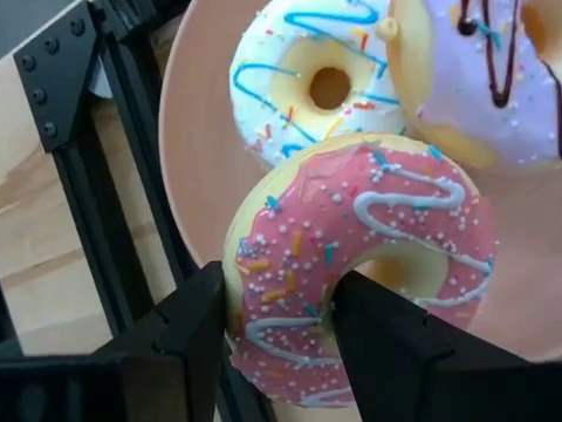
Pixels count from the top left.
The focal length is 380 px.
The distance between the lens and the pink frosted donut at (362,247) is 9.4 cm.
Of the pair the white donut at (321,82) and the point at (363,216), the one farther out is the white donut at (321,82).
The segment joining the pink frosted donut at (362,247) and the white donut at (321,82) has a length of 8.7 cm.
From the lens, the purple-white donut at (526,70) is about 10.7 cm away.
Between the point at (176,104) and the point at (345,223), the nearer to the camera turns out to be the point at (345,223).
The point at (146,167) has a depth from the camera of 18.8 cm.
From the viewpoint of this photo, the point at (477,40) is 10.3 cm away.
